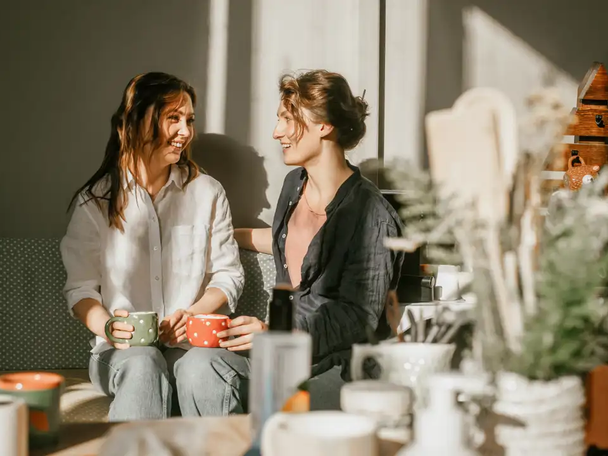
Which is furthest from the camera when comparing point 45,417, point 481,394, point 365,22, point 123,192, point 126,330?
point 365,22

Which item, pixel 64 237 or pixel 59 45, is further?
pixel 59 45

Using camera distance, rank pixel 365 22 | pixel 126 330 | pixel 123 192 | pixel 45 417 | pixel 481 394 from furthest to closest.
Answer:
pixel 365 22
pixel 123 192
pixel 126 330
pixel 45 417
pixel 481 394

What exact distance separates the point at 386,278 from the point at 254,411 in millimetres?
1188

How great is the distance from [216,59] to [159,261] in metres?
0.84

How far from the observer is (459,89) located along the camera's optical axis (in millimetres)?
2916

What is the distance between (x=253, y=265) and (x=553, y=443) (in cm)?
167

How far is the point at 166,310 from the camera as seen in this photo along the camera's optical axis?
7.38ft

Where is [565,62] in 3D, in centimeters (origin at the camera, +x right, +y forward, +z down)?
(108, 304, -68)

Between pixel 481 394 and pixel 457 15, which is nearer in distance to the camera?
pixel 481 394

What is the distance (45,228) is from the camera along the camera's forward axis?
8.40ft

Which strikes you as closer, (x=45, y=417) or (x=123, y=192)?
(x=45, y=417)

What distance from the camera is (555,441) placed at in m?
0.88

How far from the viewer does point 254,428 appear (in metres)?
1.03

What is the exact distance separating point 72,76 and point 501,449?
212cm

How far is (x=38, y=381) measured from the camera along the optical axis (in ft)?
3.59

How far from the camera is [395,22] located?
280 cm

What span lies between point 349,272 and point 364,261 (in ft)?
0.19

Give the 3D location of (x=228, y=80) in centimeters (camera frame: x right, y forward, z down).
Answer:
(-27, 268, -54)

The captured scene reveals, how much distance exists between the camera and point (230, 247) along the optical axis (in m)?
2.31

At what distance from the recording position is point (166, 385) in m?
1.86

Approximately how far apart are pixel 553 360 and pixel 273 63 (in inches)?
79.3

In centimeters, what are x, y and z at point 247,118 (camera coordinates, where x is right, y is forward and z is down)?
(-21, 269, -40)
